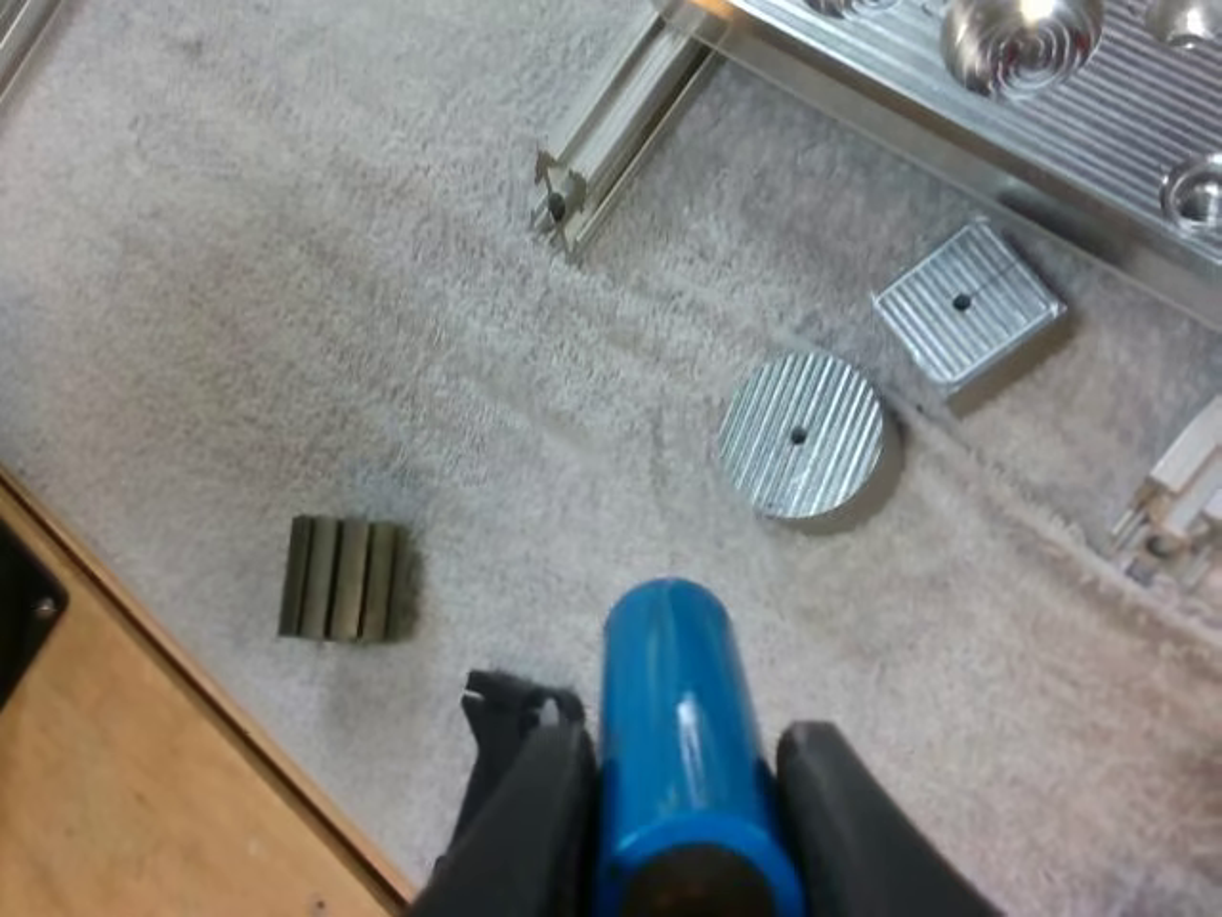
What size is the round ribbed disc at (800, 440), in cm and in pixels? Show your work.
Physical size ≈ 4.8 cm
Opposite edges: (746, 495), (864, 376)
Apparent size = sqrt((864 - 746)^2 + (495 - 376)^2) = 168 px
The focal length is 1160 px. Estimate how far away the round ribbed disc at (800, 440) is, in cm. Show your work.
Distance from the camera = focal length * physical size / apparent size = 1160 * 4.8 / 168 = 33.1 cm
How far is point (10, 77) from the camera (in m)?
0.570
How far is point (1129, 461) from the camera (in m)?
0.326
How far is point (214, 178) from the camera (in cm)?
49.9
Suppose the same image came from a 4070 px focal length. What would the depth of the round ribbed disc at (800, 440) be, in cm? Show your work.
Distance from the camera = focal length * physical size / apparent size = 4070 * 4.8 / 168 = 116.3 cm
